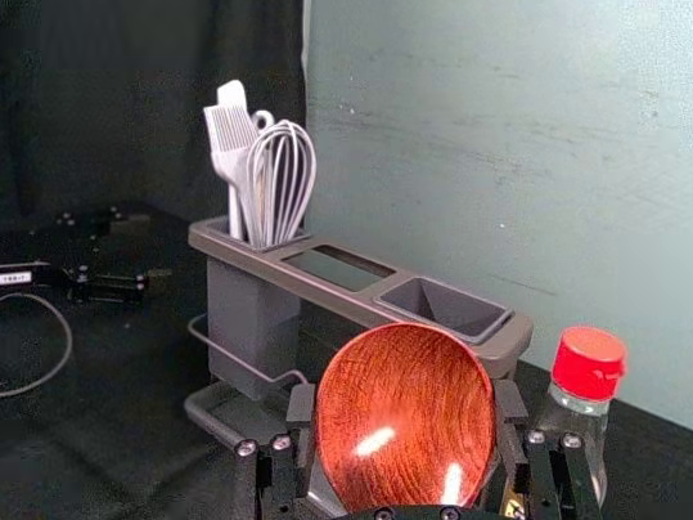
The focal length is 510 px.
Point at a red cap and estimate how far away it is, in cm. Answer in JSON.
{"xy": [589, 364], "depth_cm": 22.8}
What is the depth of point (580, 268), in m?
0.762
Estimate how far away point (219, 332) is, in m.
0.368
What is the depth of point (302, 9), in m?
0.929
